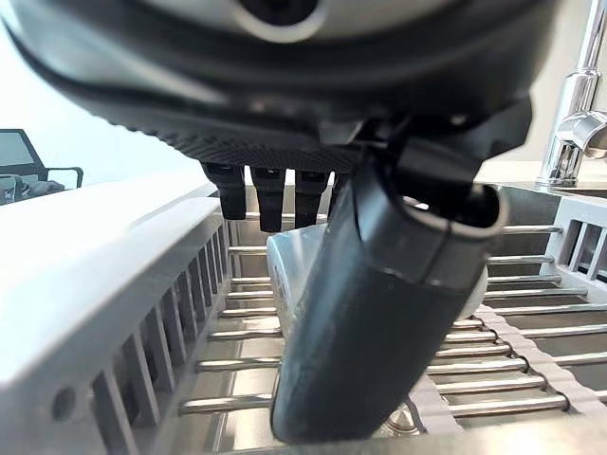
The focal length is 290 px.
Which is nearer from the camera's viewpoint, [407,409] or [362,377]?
[362,377]

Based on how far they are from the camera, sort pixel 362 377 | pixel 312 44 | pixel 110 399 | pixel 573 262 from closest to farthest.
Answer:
pixel 312 44, pixel 362 377, pixel 110 399, pixel 573 262

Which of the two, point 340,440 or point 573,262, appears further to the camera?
point 573,262

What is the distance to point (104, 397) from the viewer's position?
0.09 metres

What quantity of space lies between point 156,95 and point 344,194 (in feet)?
0.13

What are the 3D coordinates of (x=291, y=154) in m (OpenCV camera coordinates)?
(-0.006, -0.023, 0.079)

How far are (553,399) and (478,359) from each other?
0.04 meters

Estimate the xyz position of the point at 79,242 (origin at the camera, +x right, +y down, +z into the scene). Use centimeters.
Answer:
(-12.1, 0.2, 14.9)

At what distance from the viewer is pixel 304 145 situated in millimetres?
65

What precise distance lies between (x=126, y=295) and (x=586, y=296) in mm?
356

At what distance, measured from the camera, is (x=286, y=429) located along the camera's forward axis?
0.260 feet

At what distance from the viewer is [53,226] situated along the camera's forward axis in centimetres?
18.5

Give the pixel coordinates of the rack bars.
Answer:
(512, 366)

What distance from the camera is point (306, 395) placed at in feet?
0.24

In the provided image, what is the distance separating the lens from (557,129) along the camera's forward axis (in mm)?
406

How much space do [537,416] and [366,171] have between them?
133 millimetres

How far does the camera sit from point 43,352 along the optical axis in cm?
7.2

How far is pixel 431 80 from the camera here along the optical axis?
4.8 cm
